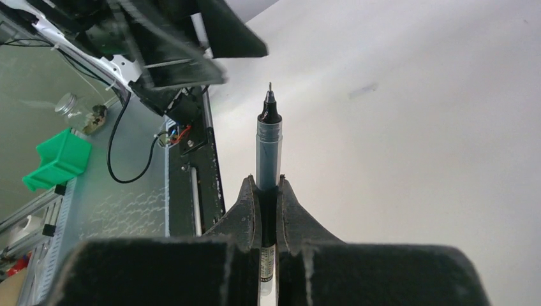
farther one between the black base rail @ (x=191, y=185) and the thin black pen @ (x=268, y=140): The black base rail
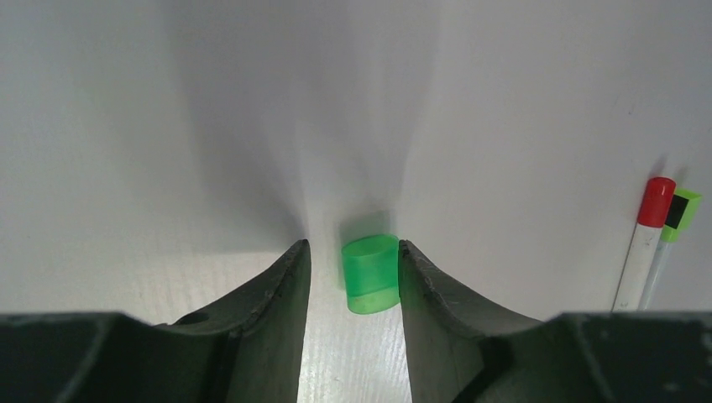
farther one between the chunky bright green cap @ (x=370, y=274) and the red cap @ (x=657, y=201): The red cap
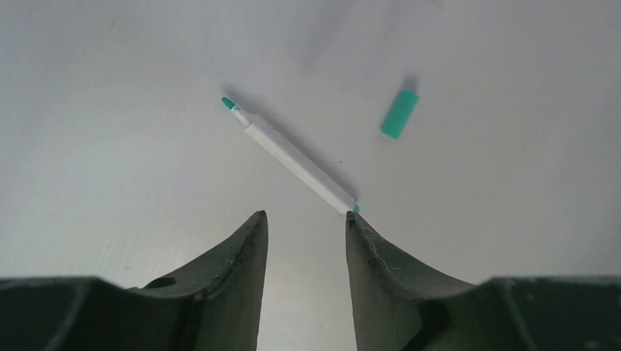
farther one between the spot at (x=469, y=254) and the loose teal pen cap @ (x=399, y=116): The spot at (x=469, y=254)
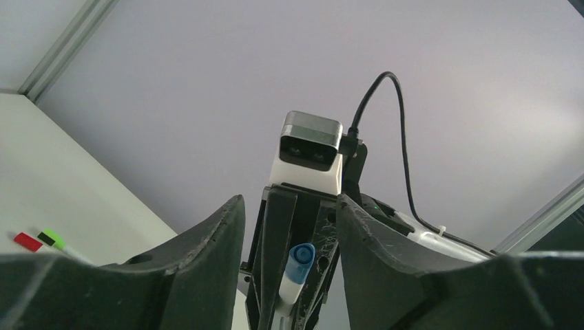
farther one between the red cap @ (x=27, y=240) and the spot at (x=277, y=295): The red cap @ (x=27, y=240)
